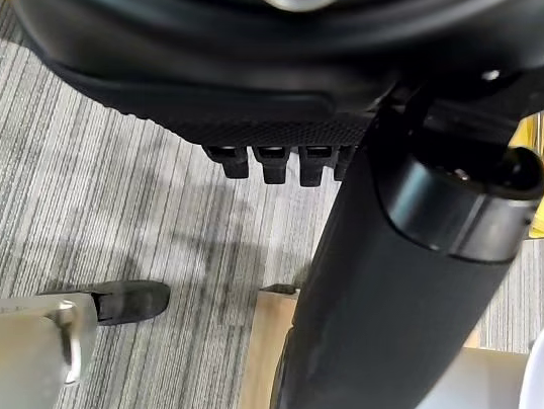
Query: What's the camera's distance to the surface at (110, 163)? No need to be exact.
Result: 54cm
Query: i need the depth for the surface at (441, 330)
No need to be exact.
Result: 7cm
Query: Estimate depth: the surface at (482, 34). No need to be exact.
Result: 4cm
